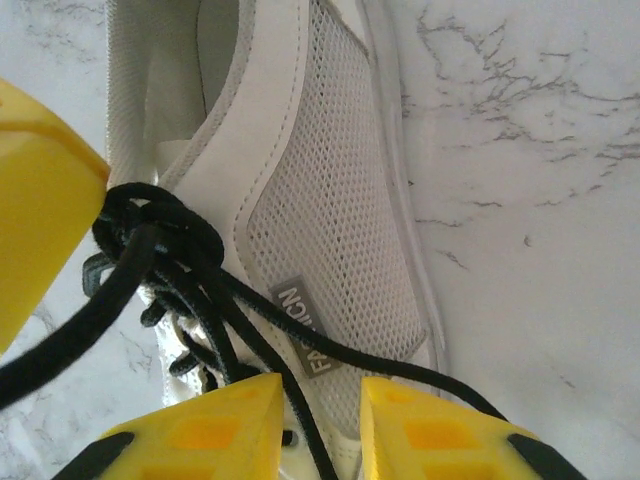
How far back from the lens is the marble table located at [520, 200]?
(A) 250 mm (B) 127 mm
B
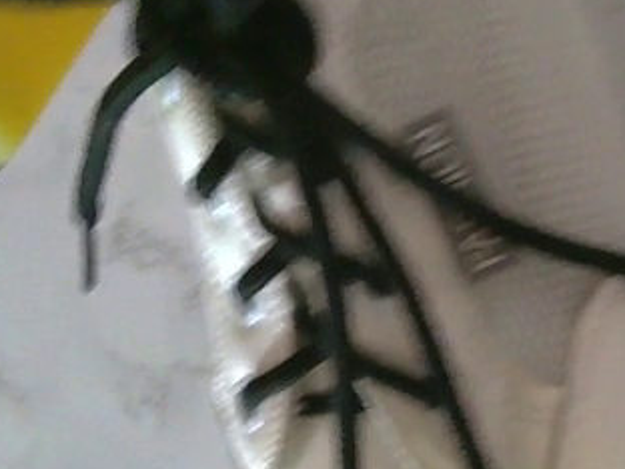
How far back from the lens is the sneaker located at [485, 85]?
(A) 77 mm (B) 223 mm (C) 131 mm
C
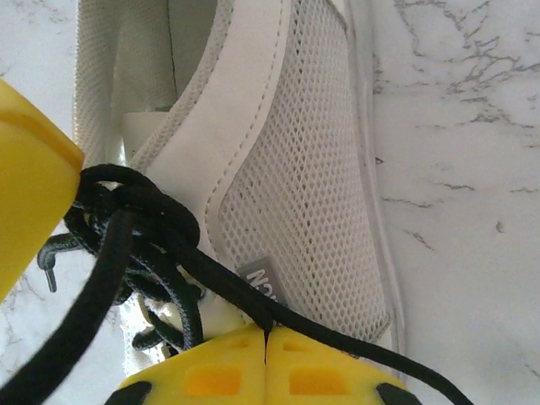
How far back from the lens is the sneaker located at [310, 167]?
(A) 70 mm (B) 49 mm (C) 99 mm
C
